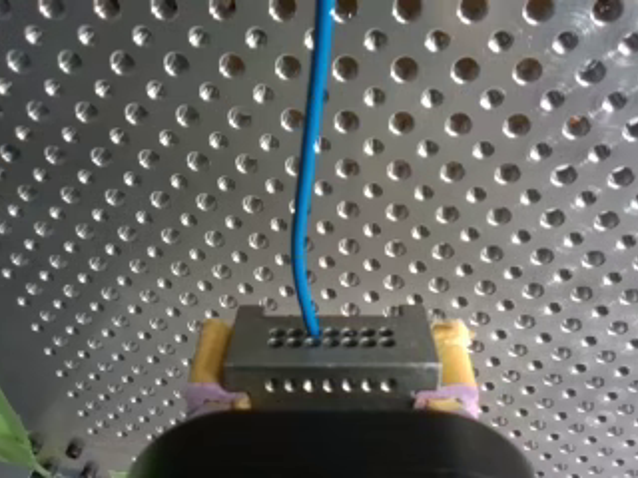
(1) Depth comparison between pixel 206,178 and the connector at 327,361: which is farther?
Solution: pixel 206,178
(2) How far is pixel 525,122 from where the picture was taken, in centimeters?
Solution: around 21.2 centimeters
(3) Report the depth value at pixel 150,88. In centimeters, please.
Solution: around 22.3 centimeters
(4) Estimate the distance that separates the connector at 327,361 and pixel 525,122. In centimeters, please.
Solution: around 13.9 centimeters
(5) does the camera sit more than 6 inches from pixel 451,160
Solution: yes
